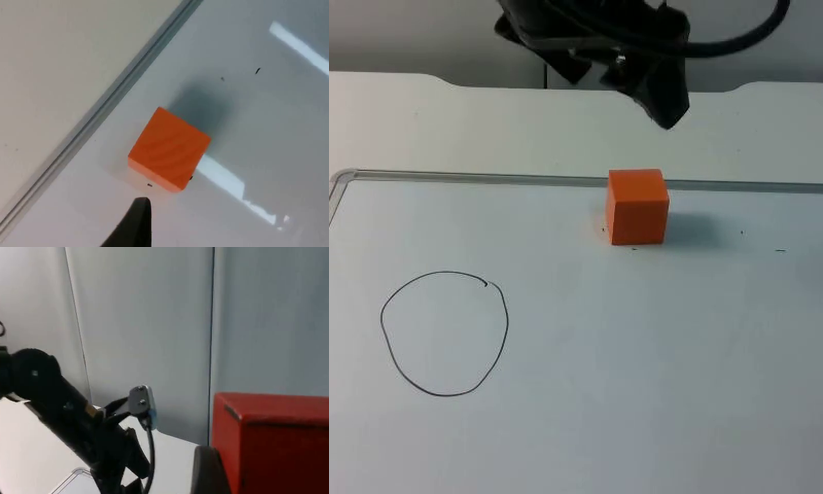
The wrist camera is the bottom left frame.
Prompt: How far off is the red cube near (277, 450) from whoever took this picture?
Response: 9.1 cm

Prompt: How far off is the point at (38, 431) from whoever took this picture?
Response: 91.0 cm

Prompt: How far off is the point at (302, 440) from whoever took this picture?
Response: 9.1 cm

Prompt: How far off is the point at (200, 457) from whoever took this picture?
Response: 10.6 cm

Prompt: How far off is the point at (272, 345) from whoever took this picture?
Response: 71.5 cm

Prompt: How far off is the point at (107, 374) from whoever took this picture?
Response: 100.1 cm

